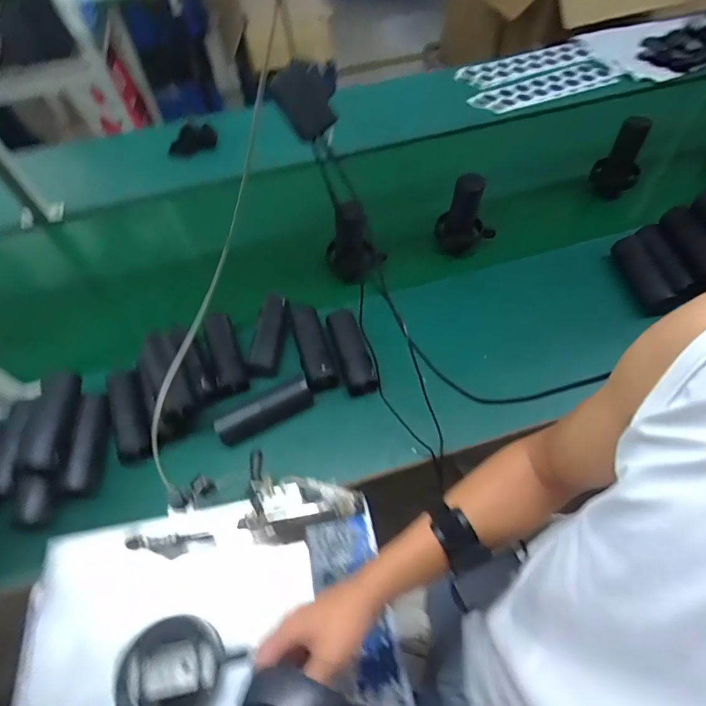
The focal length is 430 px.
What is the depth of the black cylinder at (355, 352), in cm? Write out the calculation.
Opposite edges: (336, 309), (366, 394)
Real span ≈ 16.0 cm
Span in the image = √((366 − 336)² + (394 − 309)²) = 90 px
Depth = focal length × real span / span in the image = 430 × 16.0 / 90 = 76.4 cm
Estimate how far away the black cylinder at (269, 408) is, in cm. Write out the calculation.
Opposite edges: (218, 436), (310, 389)
Real span ≈ 17.4 cm
Span in the image = √((310 − 218)² + (436 − 389)²) = 103 px
Depth = focal length × real span / span in the image = 430 × 17.4 / 103 = 72.6 cm
